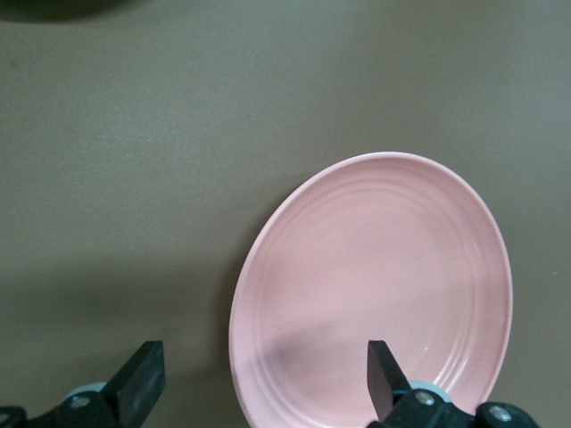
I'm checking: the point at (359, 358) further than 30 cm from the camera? No
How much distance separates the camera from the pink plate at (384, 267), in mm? 227 mm
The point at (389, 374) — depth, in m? 0.119 m
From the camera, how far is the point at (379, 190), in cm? 21.8 cm
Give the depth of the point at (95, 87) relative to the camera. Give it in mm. 168 mm
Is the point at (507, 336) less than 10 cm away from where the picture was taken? No
